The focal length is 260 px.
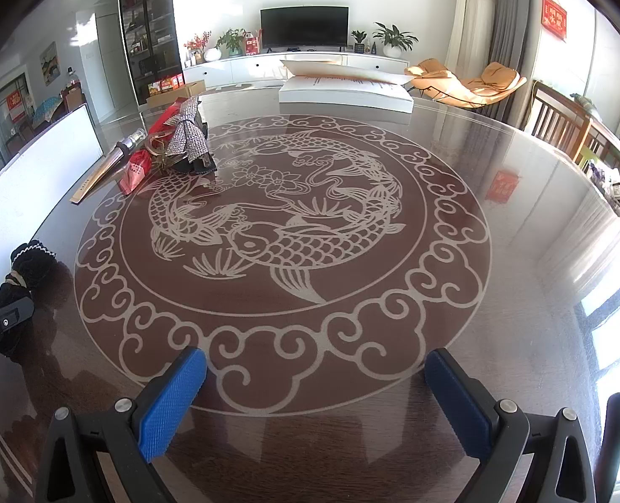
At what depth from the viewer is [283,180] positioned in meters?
0.207

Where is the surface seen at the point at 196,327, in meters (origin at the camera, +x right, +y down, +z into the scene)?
(-0.060, 0.039, 0.123)

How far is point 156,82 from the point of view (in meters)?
2.110

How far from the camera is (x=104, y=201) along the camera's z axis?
210mm

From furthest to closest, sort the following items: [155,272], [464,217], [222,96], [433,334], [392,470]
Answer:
1. [222,96]
2. [464,217]
3. [155,272]
4. [433,334]
5. [392,470]

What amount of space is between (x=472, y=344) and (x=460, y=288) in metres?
0.037

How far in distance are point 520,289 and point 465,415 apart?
120 millimetres

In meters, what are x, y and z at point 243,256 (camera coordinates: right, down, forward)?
(-0.040, 0.003, 0.154)

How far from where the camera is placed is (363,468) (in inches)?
3.06

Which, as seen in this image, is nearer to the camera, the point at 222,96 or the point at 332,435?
the point at 332,435

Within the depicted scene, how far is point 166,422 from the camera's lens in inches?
2.53

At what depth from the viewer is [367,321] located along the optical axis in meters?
0.124

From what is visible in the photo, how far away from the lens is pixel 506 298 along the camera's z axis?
0.130 m

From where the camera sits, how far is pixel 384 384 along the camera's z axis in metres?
0.103

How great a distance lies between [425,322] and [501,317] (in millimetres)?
55

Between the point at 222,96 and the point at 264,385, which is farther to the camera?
the point at 222,96

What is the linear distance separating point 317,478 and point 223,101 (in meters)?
0.509
